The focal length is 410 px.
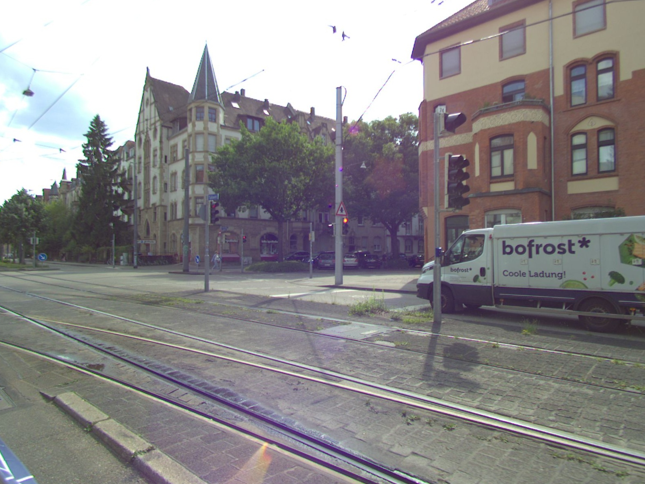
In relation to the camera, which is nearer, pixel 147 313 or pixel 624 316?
pixel 624 316

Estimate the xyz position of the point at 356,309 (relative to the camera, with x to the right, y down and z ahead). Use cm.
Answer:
(93, 179, 1110)

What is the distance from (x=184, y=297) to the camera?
1560cm

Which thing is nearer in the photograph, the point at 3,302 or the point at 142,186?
the point at 3,302

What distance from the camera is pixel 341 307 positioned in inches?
470

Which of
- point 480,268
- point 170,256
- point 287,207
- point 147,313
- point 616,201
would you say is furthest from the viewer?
point 170,256

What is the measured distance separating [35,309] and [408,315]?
11317mm

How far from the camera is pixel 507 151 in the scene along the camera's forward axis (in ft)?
67.1

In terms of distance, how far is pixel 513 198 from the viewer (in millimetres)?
20045

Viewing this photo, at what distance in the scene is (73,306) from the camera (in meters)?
12.8

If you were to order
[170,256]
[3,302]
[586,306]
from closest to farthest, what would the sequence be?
1. [586,306]
2. [3,302]
3. [170,256]

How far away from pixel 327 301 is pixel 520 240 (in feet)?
22.6

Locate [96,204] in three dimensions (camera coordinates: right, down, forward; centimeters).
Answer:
(-3230, -525, 5702)

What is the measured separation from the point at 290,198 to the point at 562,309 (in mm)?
27957

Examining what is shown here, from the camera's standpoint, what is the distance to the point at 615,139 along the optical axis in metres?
19.1

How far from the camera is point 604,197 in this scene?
63.1 ft

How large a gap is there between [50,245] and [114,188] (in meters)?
31.0

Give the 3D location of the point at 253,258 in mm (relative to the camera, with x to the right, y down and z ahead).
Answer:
(-8451, 1916, 48943)

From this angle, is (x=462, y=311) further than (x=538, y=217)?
No

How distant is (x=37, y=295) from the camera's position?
1703 cm

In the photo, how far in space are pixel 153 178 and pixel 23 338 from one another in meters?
48.2

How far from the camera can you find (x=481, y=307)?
396 inches

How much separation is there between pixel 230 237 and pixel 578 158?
36122 mm
